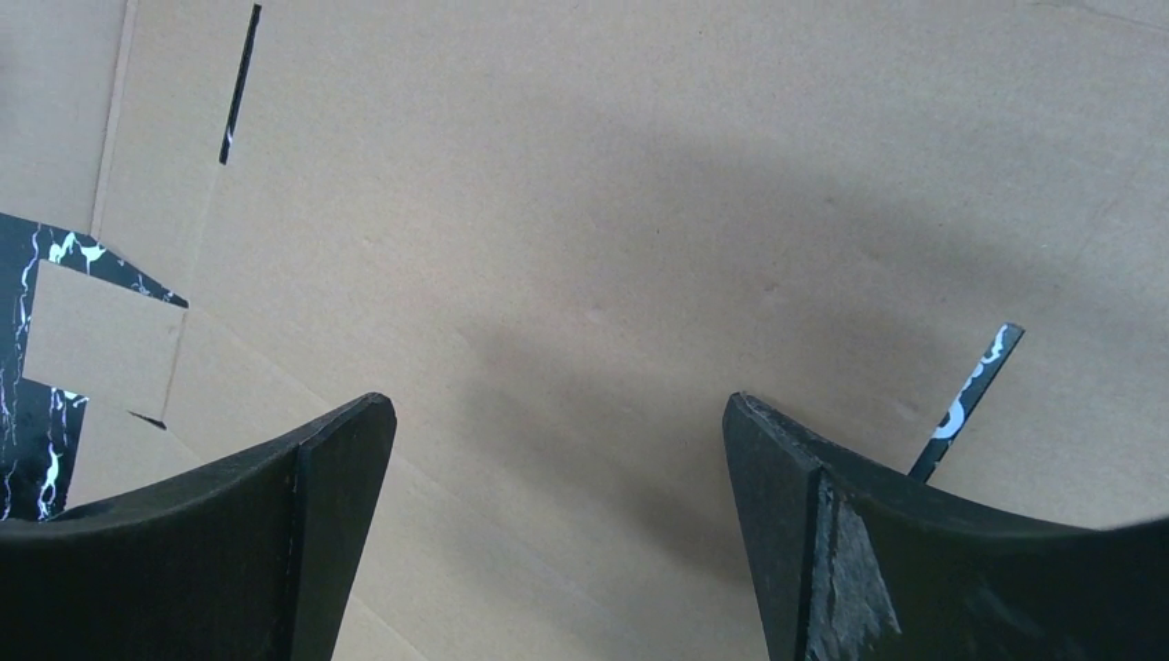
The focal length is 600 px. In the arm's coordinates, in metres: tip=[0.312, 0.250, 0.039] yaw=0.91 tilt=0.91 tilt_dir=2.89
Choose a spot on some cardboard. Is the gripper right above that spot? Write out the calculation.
Cardboard: at (561, 219)
Spot straight below the gripper: (593, 394)
Error right in the image ≈ -0.009 m
Error up in the image ≈ 0.049 m
Image right, in the arm's axes = (cos(yaw), sin(yaw)) = (cos(0.91), sin(0.91)) = (0.614, 0.790)
Image up, in the arm's axes = (-sin(yaw), cos(yaw)) = (-0.790, 0.614)
Move = error right * image right + error up * image up = -0.009 * (0.614, 0.790) + 0.049 * (-0.790, 0.614) = (-0.044, 0.023) m
New position = tip + move = (0.312, 0.250) + (-0.044, 0.023) = (0.268, 0.273) m
Distance to move = sqrt((-0.044)^2 + 0.023^2) = 0.050 m
Lined up (within 0.02 m)? 0.050 >= 0.02, so no
